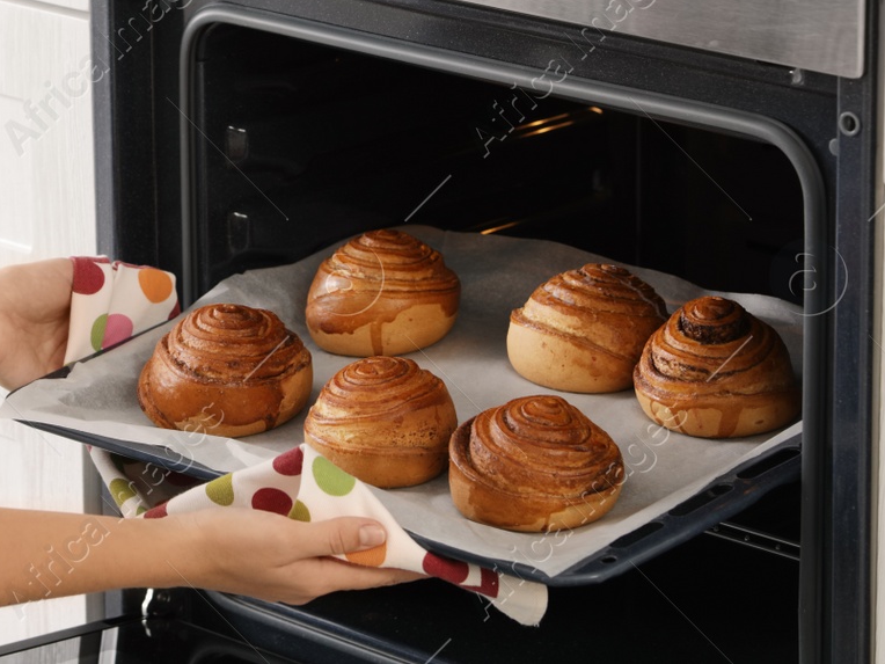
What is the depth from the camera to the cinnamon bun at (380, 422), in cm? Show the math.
Opposite edges: (304, 424), (457, 424)
Physical size across the line of sight ~ 8.4 cm
Size in pixels = 457 - 304 = 153 px
Focal length ~ 5240 px
Distance = focal length * physical size / size in pixels = 5240 * 8.4 / 153 = 287.7 cm
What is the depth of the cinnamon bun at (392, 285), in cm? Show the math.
Opposite edges: (307, 294), (460, 294)
Physical size across the line of sight ~ 8.8 cm
Size in pixels = 460 - 307 = 153 px
Distance = focal length * physical size / size in pixels = 5240 * 8.8 / 153 = 301.4 cm
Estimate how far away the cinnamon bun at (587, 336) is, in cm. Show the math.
Opposite edges: (510, 316), (666, 316)
Physical size across the line of sight ~ 8.8 cm
Size in pixels = 666 - 510 = 156 px
Distance = focal length * physical size / size in pixels = 5240 * 8.8 / 156 = 295.6 cm
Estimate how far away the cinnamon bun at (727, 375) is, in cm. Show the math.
Opposite edges: (633, 386), (800, 386)
Physical size across the line of sight ~ 9.1 cm
Size in pixels = 800 - 633 = 167 px
Distance = focal length * physical size / size in pixels = 5240 * 9.1 / 167 = 285.5 cm
